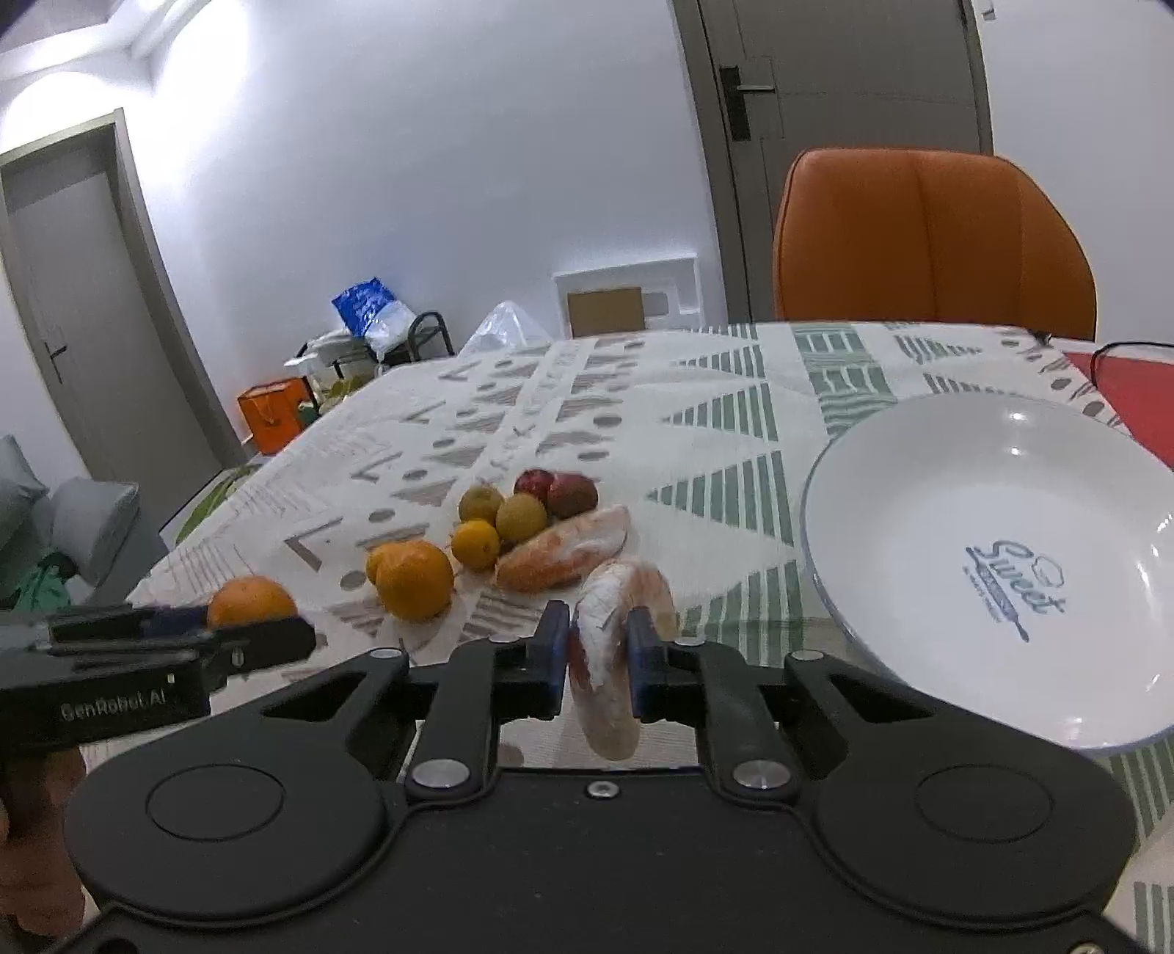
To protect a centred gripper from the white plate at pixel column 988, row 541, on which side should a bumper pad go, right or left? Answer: Right
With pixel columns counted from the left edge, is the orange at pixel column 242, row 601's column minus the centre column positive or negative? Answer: Negative
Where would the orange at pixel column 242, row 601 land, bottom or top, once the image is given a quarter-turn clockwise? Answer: Top
